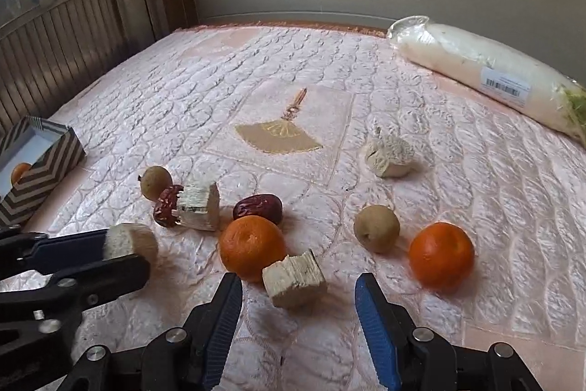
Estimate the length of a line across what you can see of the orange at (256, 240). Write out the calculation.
Physical span ≈ 3.2 cm
Endpoints: (227, 270), (273, 224)
Span in the image = √((273 − 227)² + (270 − 224)²) = 65 px
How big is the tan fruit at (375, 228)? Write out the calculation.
Physical span ≈ 2.4 cm
Endpoints: (367, 249), (385, 206)
Span in the image = √((385 − 367)² + (249 − 206)²) = 47 px
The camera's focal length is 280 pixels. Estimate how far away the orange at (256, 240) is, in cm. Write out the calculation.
Distance from the camera = focal length × physical span / span in the image = 280 × 3.2 / 65 = 13.8 cm
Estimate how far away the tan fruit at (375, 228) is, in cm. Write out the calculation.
Distance from the camera = focal length × physical span / span in the image = 280 × 2.4 / 47 = 14.3 cm
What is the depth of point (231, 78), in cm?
29.6
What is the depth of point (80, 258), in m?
0.12
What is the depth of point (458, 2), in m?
0.42
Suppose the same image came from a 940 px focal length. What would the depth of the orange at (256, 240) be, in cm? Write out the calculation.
Distance from the camera = focal length × physical span / span in the image = 940 × 3.2 / 65 = 46.3 cm
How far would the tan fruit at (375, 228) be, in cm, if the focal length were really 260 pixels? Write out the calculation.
Distance from the camera = focal length × physical span / span in the image = 260 × 2.4 / 47 = 13.3 cm
